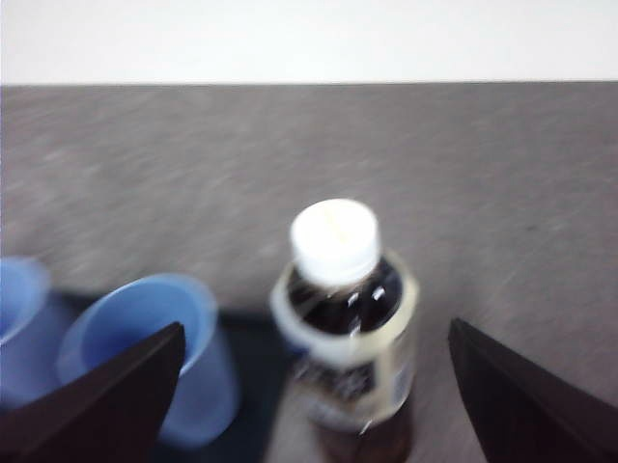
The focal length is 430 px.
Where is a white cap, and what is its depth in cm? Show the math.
Position in the image: (333, 233)
Edge pixels: (292, 247), (379, 237)
Size in pixels = sqrt((379 - 292)^2 + (247 - 237)^2) = 88 px
Physical size ≈ 3.1 cm
Distance = focal length * physical size / size in pixels = 430 * 3.1 / 88 = 15.1 cm
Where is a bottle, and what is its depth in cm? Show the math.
Position in the image: (344, 299)
Edge pixels: (278, 327), (413, 333)
Size in pixels = sqrt((413 - 278)^2 + (333 - 327)^2) = 135 px
Physical size ≈ 5.4 cm
Distance = focal length * physical size / size in pixels = 430 * 5.4 / 135 = 17.2 cm
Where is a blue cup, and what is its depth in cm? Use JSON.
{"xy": [145, 306], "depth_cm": 28.1}
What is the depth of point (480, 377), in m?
0.102
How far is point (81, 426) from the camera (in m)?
0.077
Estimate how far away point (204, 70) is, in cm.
66.4
